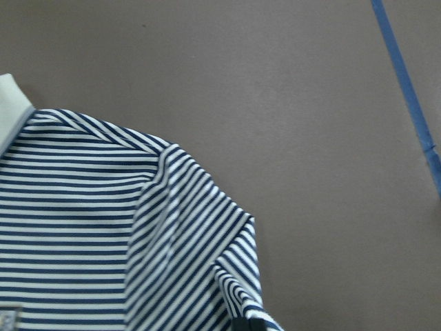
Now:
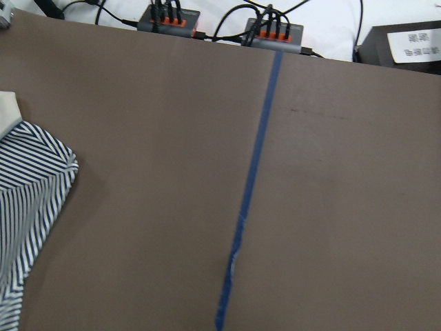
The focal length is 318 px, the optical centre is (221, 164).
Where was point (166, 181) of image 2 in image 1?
[295, 127]
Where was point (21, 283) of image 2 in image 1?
out of view
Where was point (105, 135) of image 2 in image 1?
[175, 95]
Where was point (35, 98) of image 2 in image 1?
[46, 78]
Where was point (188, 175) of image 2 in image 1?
[322, 111]
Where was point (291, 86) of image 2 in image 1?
out of view
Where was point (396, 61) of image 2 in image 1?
out of view
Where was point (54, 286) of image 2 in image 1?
out of view
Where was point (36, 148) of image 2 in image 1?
[74, 143]
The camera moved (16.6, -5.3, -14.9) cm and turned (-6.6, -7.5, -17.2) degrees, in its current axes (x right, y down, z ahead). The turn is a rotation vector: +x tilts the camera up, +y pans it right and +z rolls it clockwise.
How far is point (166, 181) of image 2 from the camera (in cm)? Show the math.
Same point in image 1: (295, 127)
Lens distortion: small
Without the rotation = (295, 127) rotated by (6.6, 7.5, 17.2) degrees = (355, 119)
Disparity in x = 355 - 166 = 189 px
Pixels from centre = 355 - 221 = 134 px
Depth = (focal length × move right - pixels from centre × move ahead) / disparity = (318 × 16.6 - 134 × (-14.9)) / 189 = (5278.8 - (-1996.6)) / 189 = 7275.4 / 189 = 38.5 cm
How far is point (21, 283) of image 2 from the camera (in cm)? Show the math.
Same point in image 1: out of view, so can't triangulate
Estimated depth ≈ 36.4 cm
